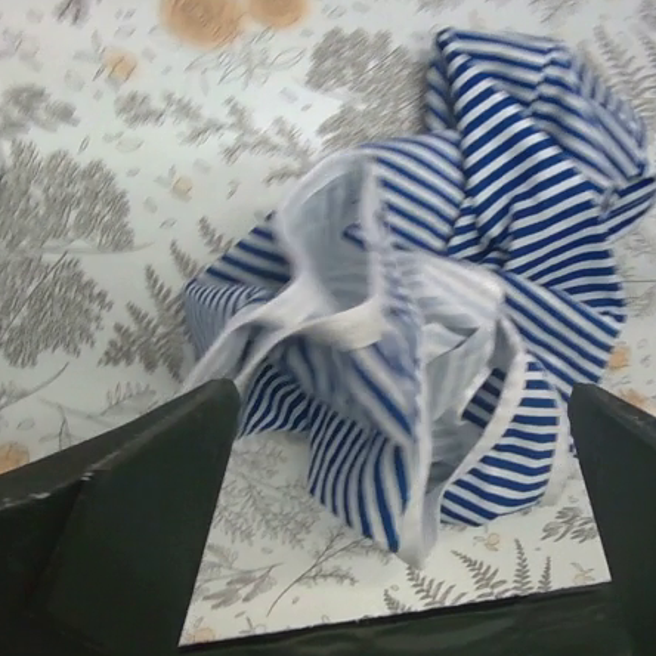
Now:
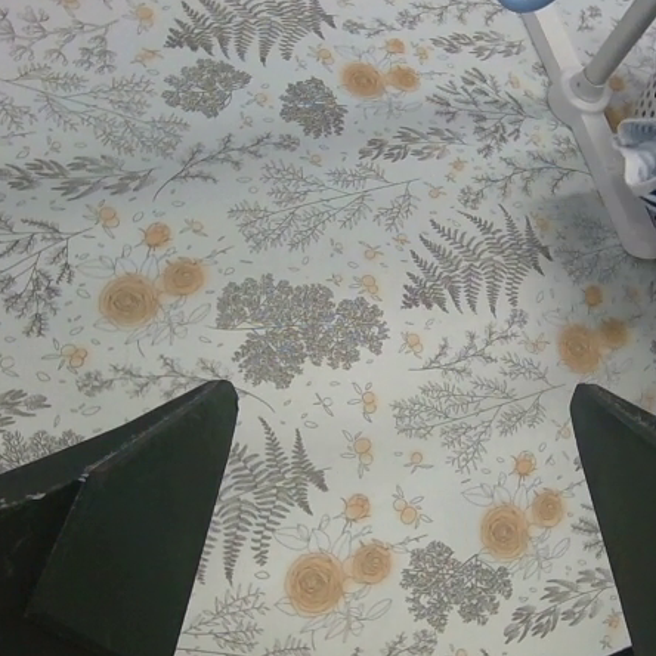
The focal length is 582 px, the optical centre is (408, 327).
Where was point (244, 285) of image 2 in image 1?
[352, 38]
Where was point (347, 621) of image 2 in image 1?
hidden
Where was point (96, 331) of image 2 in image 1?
[152, 40]
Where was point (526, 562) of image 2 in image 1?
hidden
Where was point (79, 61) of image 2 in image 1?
out of view
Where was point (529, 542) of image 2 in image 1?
hidden
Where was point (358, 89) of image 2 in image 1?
out of view
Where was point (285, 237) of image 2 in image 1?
out of view
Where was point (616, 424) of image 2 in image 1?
on the gripper
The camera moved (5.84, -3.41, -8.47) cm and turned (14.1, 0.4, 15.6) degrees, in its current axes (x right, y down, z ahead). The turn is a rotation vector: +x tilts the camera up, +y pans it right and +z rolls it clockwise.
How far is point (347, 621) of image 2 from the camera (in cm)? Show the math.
Match in image 1: hidden, so can't triangulate
Depth by eye ≈ 39.1 cm
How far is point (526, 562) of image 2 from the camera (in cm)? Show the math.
Match in image 1: hidden, so can't triangulate
Depth by eye ≈ 44.0 cm
